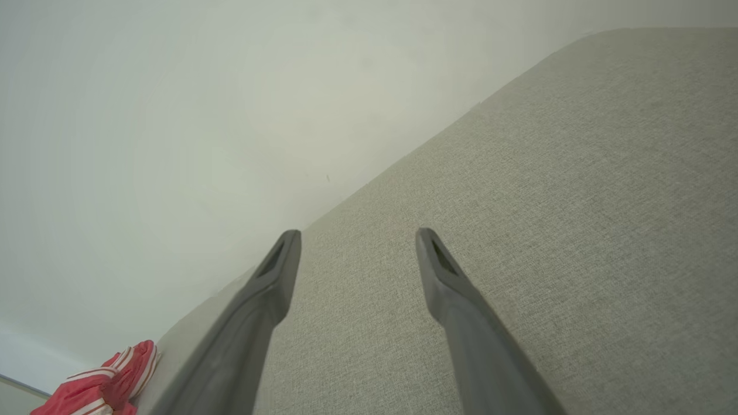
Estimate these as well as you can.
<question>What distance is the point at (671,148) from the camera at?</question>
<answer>about 19.4 centimetres</answer>
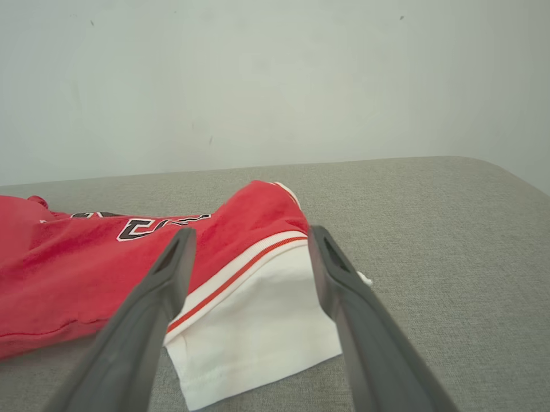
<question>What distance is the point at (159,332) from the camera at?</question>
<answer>about 7.5 centimetres</answer>
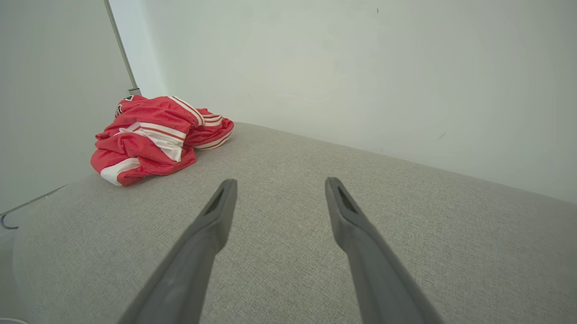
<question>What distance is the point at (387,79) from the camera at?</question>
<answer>about 50.9 centimetres</answer>
